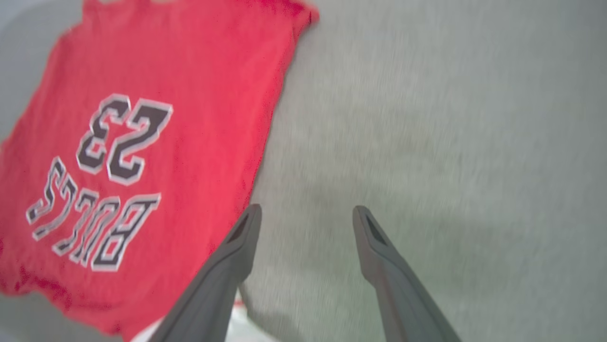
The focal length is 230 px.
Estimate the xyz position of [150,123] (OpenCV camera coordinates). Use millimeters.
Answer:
(-145, -44, 222)

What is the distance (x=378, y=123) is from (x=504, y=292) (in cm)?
13.7

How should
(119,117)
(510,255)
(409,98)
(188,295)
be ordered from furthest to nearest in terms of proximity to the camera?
1. (119,117)
2. (409,98)
3. (510,255)
4. (188,295)

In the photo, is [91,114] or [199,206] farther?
[91,114]

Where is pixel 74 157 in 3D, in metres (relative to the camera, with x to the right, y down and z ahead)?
(-0.234, -0.013, 0.234)

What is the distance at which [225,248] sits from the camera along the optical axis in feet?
0.270

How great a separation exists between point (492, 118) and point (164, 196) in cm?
26.6

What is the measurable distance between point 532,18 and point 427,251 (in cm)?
22.4

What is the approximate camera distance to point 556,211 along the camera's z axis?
0.485 feet

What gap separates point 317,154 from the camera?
18.3 cm

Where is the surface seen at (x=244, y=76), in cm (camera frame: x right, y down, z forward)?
(-5.4, -8.7, 21.7)

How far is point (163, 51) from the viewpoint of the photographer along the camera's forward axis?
253 millimetres

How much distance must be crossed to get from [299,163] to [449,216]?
4.35 inches

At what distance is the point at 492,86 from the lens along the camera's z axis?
0.177 meters

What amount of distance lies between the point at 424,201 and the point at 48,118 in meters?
0.404

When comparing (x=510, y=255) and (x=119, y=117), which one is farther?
(x=119, y=117)

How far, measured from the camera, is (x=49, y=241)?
21.6 cm

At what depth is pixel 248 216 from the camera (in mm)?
99

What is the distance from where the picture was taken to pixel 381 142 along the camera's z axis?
0.581ft

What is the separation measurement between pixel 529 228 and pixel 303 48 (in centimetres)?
22.1

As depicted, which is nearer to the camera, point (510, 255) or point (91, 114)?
point (510, 255)

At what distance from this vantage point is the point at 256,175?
188 mm

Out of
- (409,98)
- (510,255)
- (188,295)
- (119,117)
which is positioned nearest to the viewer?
(188,295)
